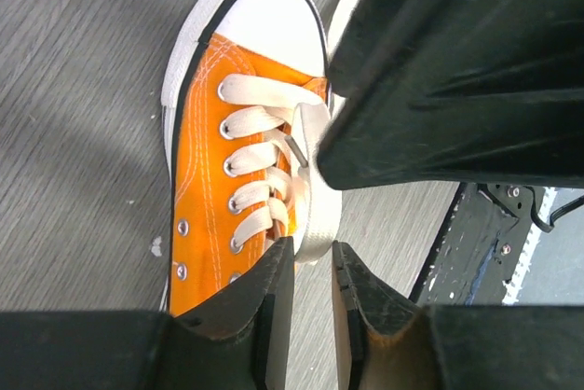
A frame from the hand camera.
- Is the gap between the fingertips and the shoe located at 244,92 smaller than 9.7 cm? Return a boolean.
= True
